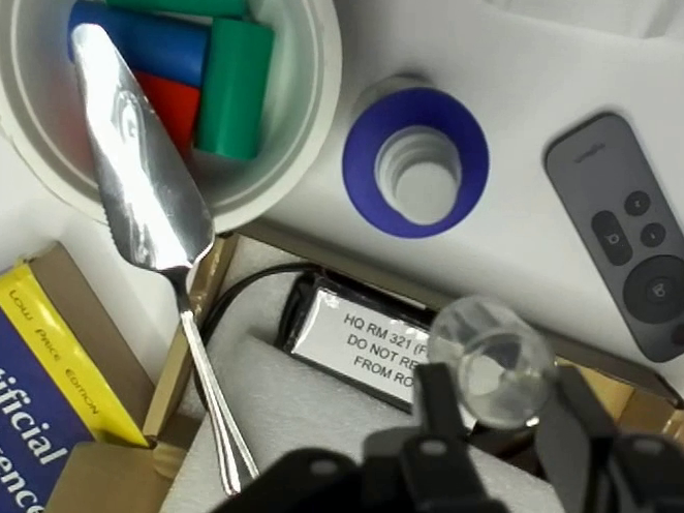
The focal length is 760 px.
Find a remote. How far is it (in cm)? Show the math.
Pixel: (633, 234)
Opposite edges: (591, 259), (675, 217)
Size in pixels = √((675 − 591)² + (259 − 217)²) = 94 px
Actual size ≈ 4.8 cm
Depth = focal length × actual size / size in pixels = 760 × 4.8 / 94 = 38.8 cm
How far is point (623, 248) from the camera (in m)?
0.402
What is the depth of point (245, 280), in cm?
39.7
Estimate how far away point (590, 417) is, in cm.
14.0
